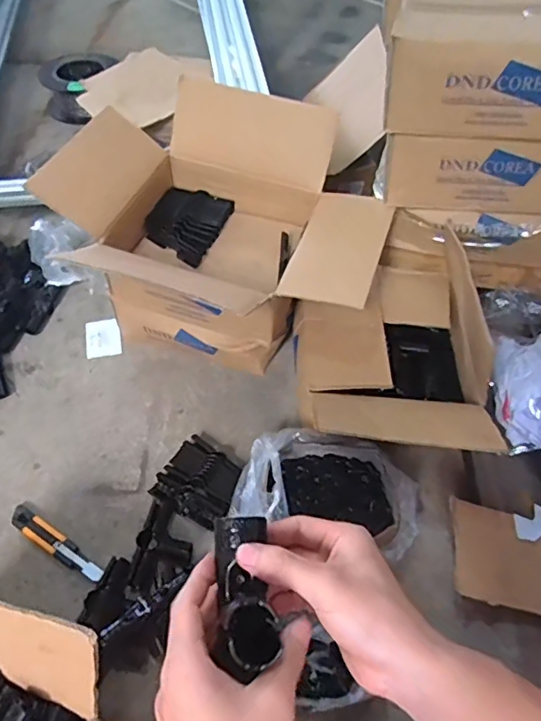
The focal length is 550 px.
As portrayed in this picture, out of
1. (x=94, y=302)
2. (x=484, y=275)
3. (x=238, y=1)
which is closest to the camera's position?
(x=484, y=275)

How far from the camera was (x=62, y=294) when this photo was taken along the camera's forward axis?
1.156 m

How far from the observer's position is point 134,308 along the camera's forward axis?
3.254 ft

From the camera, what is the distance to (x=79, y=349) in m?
1.080

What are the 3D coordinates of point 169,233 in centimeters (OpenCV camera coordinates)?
(-18.6, -23.2, 100.1)

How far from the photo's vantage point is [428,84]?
2.473 feet

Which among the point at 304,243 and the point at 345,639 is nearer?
the point at 345,639

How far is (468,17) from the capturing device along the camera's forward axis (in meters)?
0.755

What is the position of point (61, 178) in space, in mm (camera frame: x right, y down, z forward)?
(-329, -287, 859)

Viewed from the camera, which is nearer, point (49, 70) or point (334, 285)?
point (334, 285)

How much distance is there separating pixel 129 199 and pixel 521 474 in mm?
807

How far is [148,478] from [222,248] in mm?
468

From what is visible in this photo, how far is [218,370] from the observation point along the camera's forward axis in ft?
3.441

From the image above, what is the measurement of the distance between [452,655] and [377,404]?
0.503 m

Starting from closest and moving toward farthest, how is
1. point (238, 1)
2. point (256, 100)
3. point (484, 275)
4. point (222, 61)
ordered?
point (256, 100) < point (484, 275) < point (222, 61) < point (238, 1)

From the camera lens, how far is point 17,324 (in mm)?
1093

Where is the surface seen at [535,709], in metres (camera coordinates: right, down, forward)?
(0.164, 0.215, 0.337)

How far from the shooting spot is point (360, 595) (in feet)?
1.120

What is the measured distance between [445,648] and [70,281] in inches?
40.80

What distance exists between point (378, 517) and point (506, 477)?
22.6 cm

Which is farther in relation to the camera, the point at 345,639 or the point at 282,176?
the point at 282,176

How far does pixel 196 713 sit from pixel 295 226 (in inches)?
33.34

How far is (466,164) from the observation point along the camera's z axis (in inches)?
33.03
